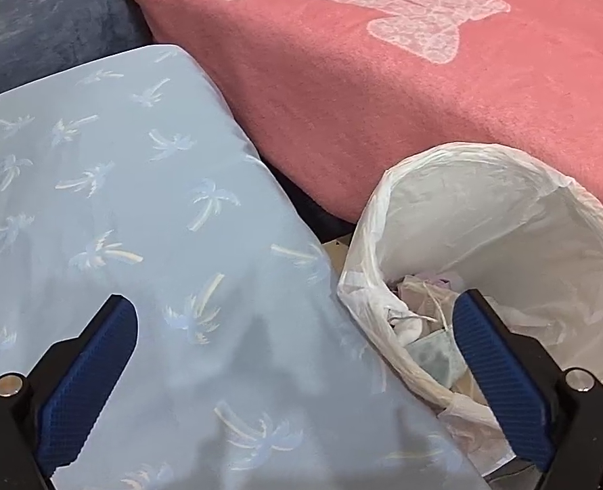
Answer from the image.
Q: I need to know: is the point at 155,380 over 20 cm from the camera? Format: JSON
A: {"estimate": true}
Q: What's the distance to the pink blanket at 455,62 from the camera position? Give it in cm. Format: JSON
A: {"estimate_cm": 38.3}
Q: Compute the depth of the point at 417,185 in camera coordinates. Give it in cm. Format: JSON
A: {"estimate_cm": 35.2}
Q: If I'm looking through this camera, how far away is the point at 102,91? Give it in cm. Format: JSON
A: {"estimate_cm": 40.6}
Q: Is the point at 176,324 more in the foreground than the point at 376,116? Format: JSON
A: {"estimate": true}
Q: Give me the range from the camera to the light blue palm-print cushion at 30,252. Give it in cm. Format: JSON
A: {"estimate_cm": 28.4}
